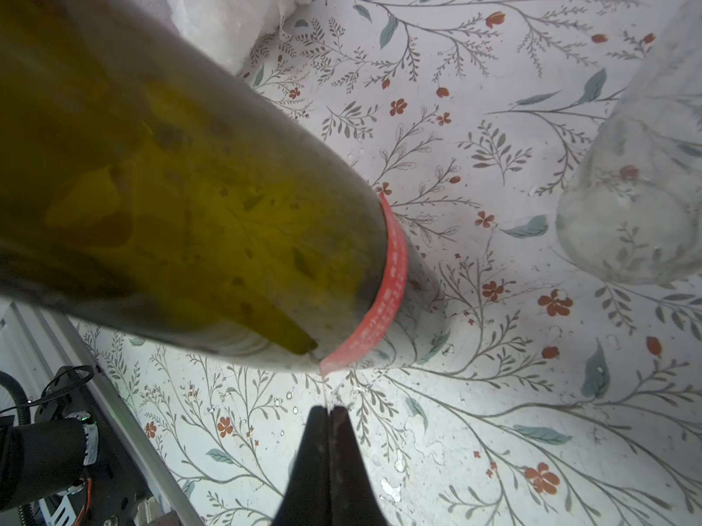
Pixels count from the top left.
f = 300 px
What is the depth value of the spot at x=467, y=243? ~23.0 cm.
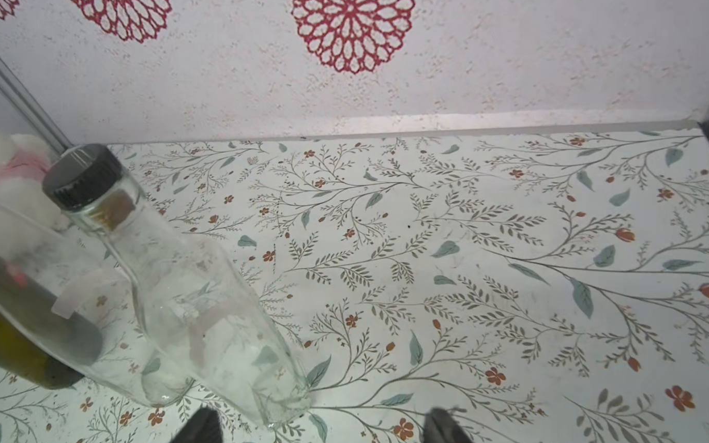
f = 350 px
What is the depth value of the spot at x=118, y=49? ~60.4 cm.
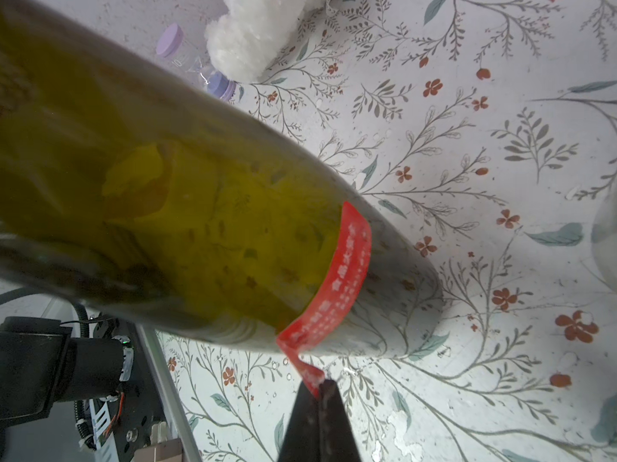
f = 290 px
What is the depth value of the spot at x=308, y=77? ~35.8 cm.
